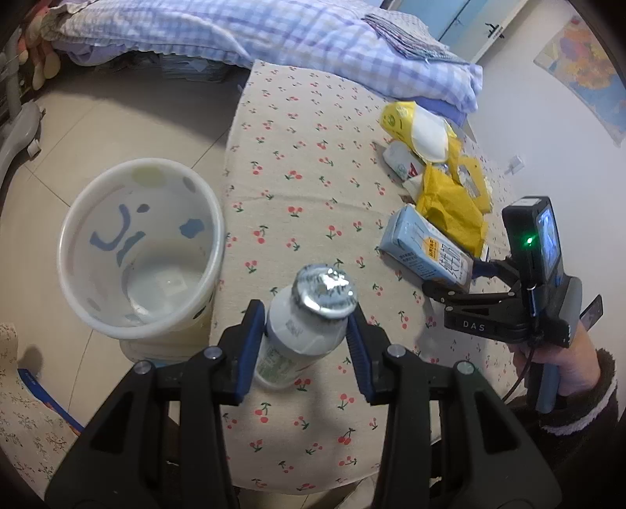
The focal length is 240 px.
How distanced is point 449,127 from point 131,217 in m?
0.45

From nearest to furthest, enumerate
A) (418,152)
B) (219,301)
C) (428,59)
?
(219,301) < (418,152) < (428,59)

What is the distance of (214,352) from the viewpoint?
7.5 centimetres

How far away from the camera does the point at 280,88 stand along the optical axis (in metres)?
0.32

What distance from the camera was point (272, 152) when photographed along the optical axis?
0.856ft

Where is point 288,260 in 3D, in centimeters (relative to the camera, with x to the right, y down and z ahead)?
(-1.4, 1.3, 21.2)

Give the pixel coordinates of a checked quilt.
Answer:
(273, 35)

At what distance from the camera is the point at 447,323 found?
0.18 metres

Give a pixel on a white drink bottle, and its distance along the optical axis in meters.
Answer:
[301, 336], 0.097 meters

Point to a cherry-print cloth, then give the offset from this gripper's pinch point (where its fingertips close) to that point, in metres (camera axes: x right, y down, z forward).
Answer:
[313, 165], offset (0.011, -0.127, 0.131)

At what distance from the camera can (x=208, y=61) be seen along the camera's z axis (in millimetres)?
638

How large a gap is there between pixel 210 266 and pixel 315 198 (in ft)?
0.40

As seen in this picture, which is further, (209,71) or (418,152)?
(209,71)

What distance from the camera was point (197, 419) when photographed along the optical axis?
46mm

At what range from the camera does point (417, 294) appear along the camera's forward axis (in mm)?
237

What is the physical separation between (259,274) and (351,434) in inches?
6.53

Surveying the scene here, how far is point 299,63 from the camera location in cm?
39.5

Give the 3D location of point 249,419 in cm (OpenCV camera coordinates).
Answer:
(-4.3, 13.7, 15.2)

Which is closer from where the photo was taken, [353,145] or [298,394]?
[298,394]

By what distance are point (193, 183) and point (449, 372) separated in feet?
0.82

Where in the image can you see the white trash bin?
(93, 317)
